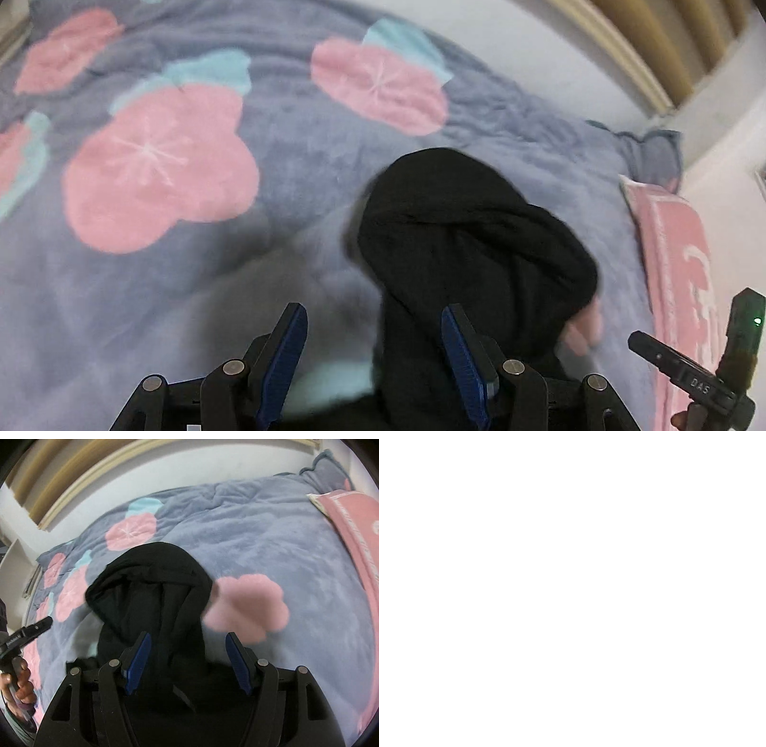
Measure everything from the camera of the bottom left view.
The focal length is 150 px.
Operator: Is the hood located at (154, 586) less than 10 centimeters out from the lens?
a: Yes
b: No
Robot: b
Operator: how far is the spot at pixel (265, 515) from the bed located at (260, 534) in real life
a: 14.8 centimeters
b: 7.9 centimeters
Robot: b
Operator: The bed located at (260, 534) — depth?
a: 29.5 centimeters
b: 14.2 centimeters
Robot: a
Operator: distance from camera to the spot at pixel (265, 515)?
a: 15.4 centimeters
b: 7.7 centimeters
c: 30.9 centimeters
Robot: c
